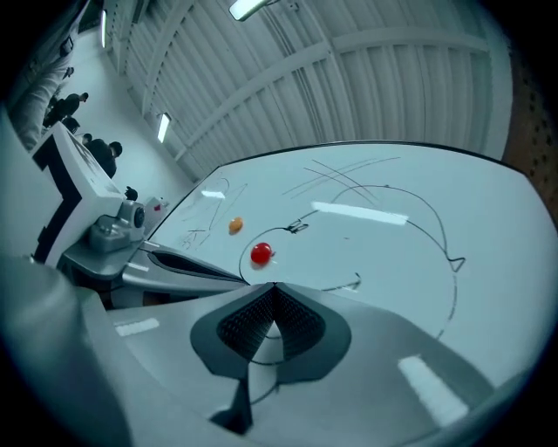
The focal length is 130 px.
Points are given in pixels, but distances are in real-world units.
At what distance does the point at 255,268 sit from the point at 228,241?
8.2cm

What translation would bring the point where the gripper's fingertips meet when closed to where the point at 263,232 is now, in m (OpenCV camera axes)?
(-0.015, -0.034, 0.089)

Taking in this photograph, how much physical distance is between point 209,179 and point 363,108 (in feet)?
4.662

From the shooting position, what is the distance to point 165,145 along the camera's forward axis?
2713 millimetres

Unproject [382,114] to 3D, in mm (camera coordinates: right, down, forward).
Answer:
(950, -961, 813)

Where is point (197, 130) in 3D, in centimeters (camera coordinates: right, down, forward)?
(-152.6, -169.5, 197.2)

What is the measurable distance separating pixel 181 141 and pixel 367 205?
3.699 meters

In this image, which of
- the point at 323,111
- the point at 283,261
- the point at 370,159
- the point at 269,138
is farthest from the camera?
the point at 269,138

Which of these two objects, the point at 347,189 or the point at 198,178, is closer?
the point at 347,189

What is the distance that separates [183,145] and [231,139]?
5.222 ft

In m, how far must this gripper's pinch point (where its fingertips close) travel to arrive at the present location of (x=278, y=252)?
0.058

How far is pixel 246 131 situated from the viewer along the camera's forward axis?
166.1 cm

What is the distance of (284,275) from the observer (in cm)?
14.0

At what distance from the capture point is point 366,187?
0.175 meters

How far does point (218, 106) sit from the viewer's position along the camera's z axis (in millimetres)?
1457

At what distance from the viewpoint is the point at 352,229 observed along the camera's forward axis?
0.470ft

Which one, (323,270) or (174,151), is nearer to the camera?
(323,270)

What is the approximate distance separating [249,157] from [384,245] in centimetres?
53.7

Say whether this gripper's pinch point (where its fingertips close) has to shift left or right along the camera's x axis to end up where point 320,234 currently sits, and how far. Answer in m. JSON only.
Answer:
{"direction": "right", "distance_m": 0.059}

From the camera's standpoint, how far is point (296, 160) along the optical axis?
12.64 inches

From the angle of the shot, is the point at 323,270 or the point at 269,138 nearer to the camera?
the point at 323,270

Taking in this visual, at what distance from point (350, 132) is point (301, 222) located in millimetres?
1470

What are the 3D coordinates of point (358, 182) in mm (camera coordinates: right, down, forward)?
(129, -61, 187)

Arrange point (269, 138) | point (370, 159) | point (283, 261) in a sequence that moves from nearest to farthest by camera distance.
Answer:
1. point (283, 261)
2. point (370, 159)
3. point (269, 138)

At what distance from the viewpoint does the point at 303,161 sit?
29.9cm

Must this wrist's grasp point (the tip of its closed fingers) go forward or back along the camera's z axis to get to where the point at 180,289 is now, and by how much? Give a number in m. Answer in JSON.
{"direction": "back", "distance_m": 0.044}

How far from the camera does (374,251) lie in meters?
0.116
